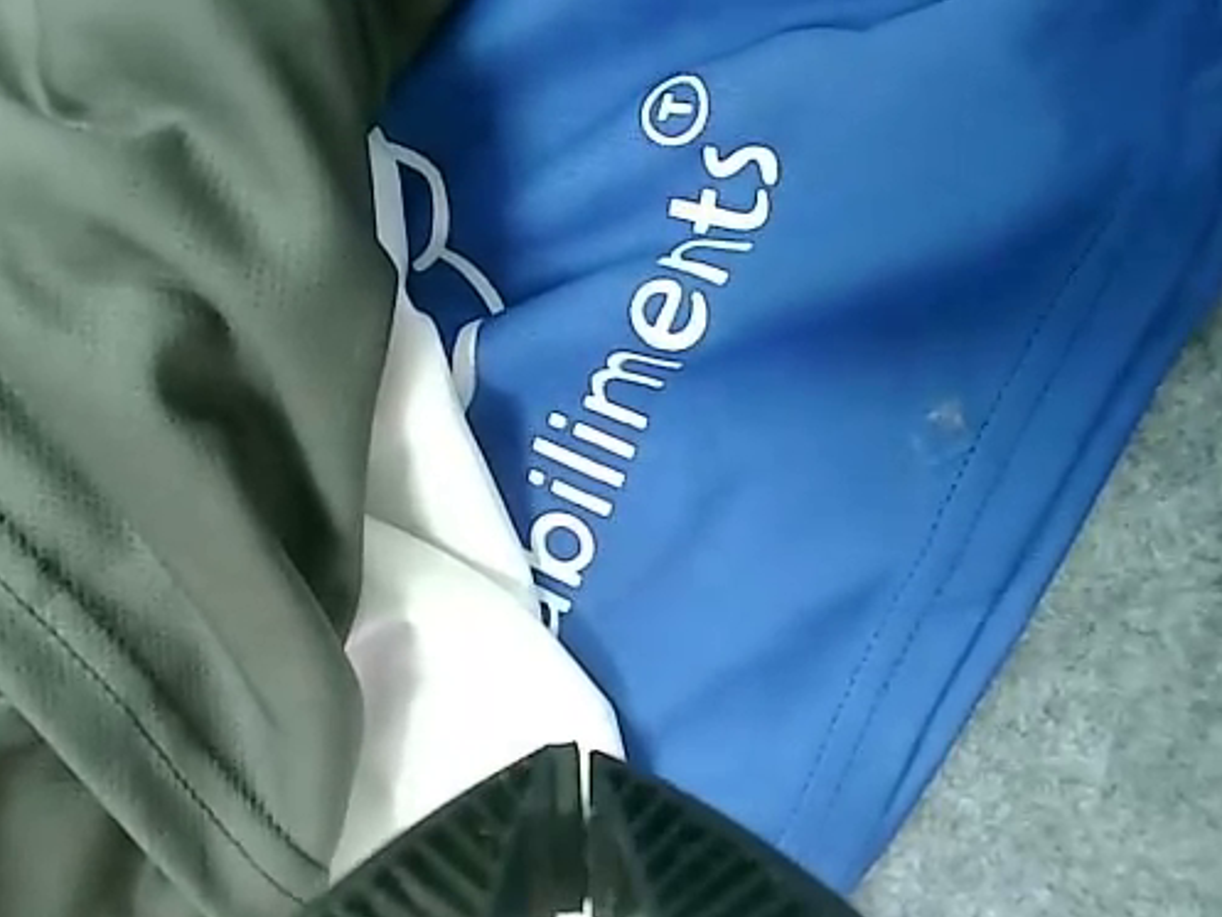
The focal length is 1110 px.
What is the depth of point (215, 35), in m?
0.15
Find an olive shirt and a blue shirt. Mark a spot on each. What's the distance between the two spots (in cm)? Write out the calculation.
Olive shirt: pixel (60, 433), depth ~ 16.7 cm
Blue shirt: pixel (844, 360), depth ~ 19.8 cm
Gap in the image plane ~ 12.4 cm
Depth gap = 19.8 - 16.7 = 3.1 cm
Total distance = sqrt(gap in the image plane**2 + depth gap**2) = sqrt(12.4**2 + 3.1**2) = 12.8 cm
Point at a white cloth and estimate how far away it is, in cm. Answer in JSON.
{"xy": [438, 657], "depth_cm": 21.1}
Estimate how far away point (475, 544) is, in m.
0.21
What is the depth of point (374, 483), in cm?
20.0
